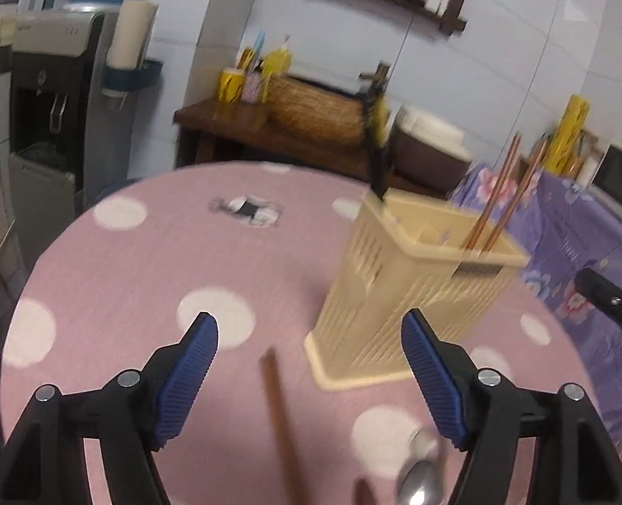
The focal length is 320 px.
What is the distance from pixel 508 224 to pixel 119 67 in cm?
110.0

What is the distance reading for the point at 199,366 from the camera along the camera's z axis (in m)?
0.093

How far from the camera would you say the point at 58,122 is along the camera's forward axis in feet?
1.820

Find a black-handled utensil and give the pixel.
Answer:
(375, 142)

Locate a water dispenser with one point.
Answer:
(66, 107)

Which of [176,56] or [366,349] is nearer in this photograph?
[366,349]

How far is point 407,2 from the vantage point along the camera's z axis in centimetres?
81.2

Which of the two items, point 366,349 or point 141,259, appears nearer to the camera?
point 366,349

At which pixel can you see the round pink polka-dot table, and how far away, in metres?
[142,274], 0.286 metres

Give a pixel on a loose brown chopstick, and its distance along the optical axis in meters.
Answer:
(285,444), 0.201 meters

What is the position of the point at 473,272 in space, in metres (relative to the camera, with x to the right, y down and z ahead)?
(0.111, 0.015, 0.198)

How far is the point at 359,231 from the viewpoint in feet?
0.708

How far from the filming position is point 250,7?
2.974ft

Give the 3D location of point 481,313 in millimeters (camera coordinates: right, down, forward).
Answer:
(150, 56, 249)

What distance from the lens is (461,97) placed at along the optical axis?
1070mm

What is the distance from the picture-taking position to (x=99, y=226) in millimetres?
312

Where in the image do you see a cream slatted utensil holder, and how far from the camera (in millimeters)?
[408, 293], 192 millimeters

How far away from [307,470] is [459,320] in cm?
16.8

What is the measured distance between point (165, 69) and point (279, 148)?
16.59 inches

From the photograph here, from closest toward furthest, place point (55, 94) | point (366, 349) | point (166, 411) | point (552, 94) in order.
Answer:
point (166, 411), point (366, 349), point (55, 94), point (552, 94)

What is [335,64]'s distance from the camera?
3.423 ft

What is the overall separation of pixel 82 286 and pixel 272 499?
0.242m
